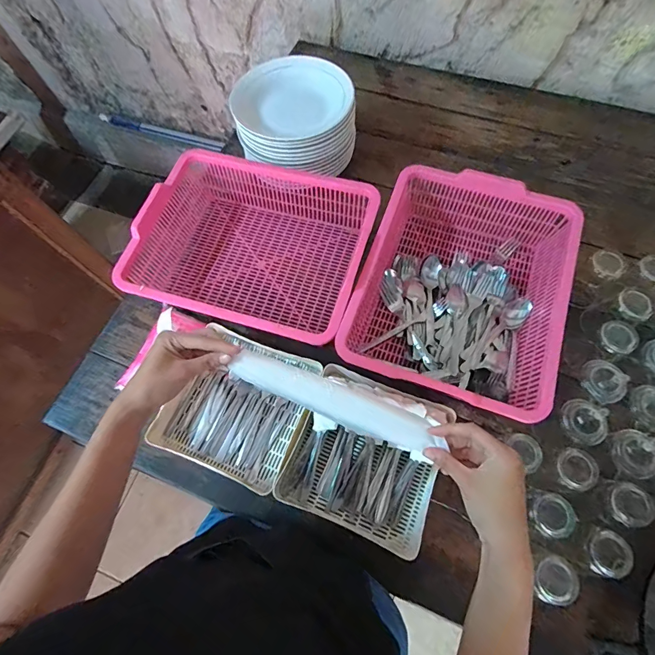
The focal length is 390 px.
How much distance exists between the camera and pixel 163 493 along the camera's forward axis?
49.32 inches

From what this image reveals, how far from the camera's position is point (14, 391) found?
1.013 meters

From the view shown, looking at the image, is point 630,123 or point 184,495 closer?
point 630,123

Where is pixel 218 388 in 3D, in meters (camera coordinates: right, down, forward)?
(-0.186, 0.104, 0.656)

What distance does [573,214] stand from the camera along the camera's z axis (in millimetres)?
630

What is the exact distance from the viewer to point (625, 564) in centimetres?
45.9

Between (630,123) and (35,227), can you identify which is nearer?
(630,123)

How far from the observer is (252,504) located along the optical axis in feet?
1.906

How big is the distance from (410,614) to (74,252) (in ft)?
3.744

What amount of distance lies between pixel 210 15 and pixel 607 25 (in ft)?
3.277

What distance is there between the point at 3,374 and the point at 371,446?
97.2cm

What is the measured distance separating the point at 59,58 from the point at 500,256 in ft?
5.877

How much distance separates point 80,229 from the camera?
1.644 m

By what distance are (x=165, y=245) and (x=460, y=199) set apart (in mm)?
552

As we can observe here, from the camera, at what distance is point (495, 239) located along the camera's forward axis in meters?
0.704

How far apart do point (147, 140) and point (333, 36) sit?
1.018m

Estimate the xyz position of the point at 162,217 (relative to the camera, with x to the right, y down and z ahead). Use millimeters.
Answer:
(-302, -201, 704)

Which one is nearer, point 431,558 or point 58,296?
point 431,558

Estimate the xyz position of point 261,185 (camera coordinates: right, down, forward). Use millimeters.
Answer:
(-133, -287, 777)

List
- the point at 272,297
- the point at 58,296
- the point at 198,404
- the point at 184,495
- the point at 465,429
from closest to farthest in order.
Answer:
the point at 465,429
the point at 198,404
the point at 272,297
the point at 58,296
the point at 184,495

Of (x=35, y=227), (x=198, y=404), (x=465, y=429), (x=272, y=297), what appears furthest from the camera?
(x=35, y=227)

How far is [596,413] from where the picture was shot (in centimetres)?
53.9

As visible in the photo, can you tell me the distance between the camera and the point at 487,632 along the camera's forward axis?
1.028 ft
